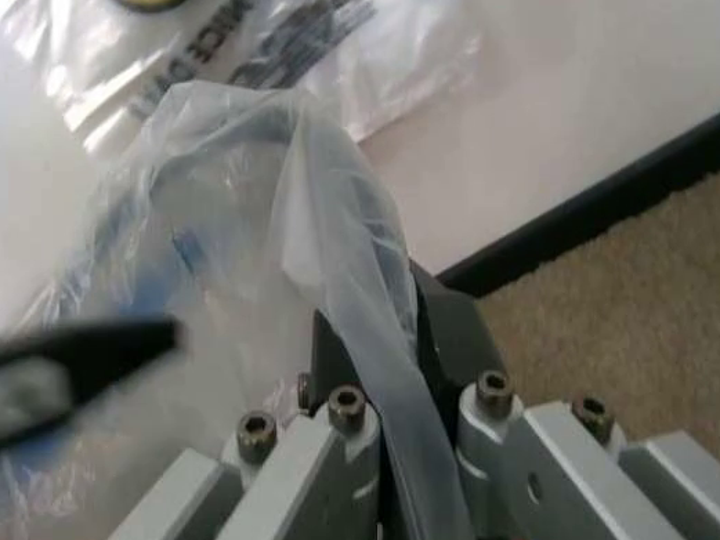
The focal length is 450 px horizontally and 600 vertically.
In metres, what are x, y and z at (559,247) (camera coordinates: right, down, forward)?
(0.213, -0.018, 0.493)

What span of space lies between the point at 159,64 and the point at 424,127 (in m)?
0.226

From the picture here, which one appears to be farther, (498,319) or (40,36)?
(498,319)

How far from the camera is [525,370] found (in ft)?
1.519

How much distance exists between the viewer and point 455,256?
49.6cm

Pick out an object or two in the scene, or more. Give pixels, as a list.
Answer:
- garbage bag (228, 199)

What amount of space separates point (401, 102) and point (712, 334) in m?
0.306

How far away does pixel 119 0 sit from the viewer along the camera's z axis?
1.019 ft

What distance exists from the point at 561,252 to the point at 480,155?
0.460ft

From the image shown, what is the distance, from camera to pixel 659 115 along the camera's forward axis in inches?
16.55

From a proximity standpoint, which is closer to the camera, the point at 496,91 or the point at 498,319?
the point at 496,91

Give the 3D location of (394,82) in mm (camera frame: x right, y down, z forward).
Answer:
(26, -108, 348)

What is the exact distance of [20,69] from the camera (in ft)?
1.188

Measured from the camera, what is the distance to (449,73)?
34.1 cm

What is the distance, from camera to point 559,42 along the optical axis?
379 millimetres

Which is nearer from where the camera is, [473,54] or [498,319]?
[473,54]

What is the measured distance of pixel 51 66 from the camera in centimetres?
33.6

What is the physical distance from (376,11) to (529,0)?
0.125 meters
